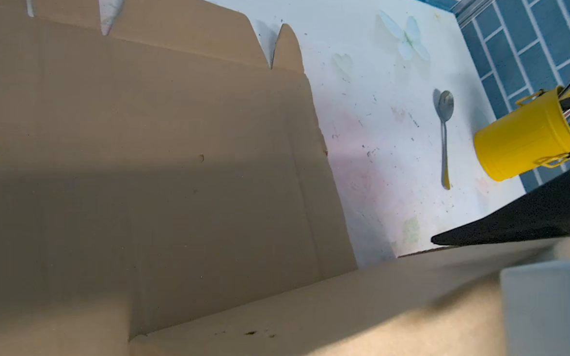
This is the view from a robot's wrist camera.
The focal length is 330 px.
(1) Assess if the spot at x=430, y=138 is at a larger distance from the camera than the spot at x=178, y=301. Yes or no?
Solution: Yes
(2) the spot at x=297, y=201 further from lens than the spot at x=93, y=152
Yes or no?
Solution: Yes
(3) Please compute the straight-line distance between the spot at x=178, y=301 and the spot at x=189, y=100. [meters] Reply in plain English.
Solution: roughly 0.165 m
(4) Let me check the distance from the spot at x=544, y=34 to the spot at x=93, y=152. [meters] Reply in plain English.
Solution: roughly 0.800 m
